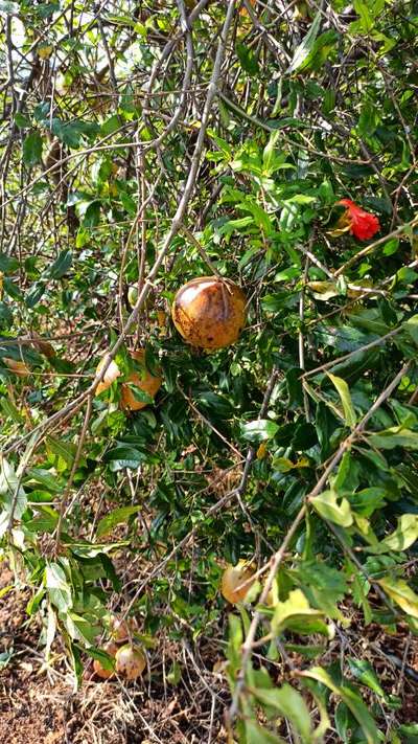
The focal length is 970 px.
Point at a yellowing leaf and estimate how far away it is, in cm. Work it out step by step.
Location: (298, 615)
Endpoints: (275, 608), (327, 626)
Apparent size = √((327 - 275)² + (626 - 608)²) = 55 px
True size ≈ 4.0 cm
Distance = focal length · true size / apparent size = 970 · 4.0 / 55 = 70.5 cm
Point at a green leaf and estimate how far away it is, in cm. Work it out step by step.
Location: (305, 45)
Endpoints: (289, 73), (321, 14)
Apparent size = √((321 - 289)² + (73 - 14)²) = 67 px
True size ≈ 7.4 cm
Distance = focal length · true size / apparent size = 970 · 7.4 / 67 = 107.1 cm
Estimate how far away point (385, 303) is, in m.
0.961
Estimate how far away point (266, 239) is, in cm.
100.8
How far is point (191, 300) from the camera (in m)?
1.085
